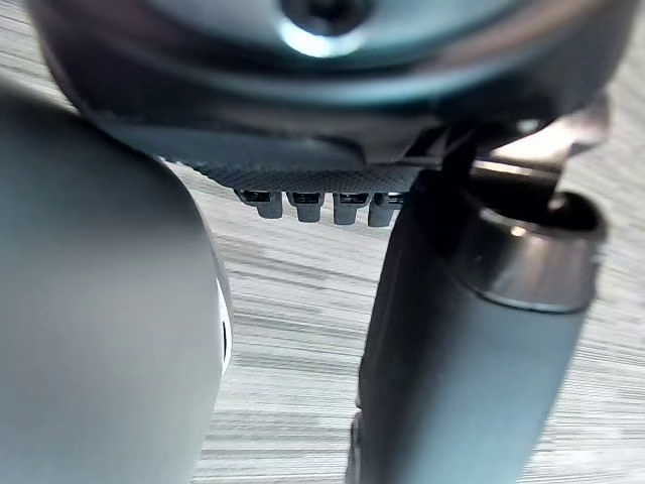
Operator: How much deeper does the spot at pixel [600, 437] sit in the image than the spot at pixel [162, 387]? Answer in cm.
Robot: roughly 82.6 cm
Operator: What is the direct line distance between the spot at pixel [600, 437] and the spot at pixel [379, 431]? Answer in cm.
Robot: roughly 125.3 cm
Operator: The spot at pixel [602, 468] or the spot at pixel [87, 284], which one's closer?
Robot: the spot at pixel [87, 284]
Operator: Determine the distance from the spot at pixel [602, 468] to the spot at pixel [162, 387]. Answer in cm.
Robot: roughly 131.7 cm
Operator: what is distance of the spot at pixel [128, 155] to the camera
Answer in cm.
Robot: roughly 6.5 cm
Operator: From this vantage point, how far off is the spot at pixel [379, 431]? Answer in cm.
Robot: roughly 5.9 cm
Operator: Give the 3D distance separating the spot at pixel [87, 284] and the spot at pixel [128, 155]. Answer in cm.
Robot: roughly 3.1 cm
Operator: Tell me if the spot at pixel [185, 341] is nearer to the camera than 5 cm.
Robot: no
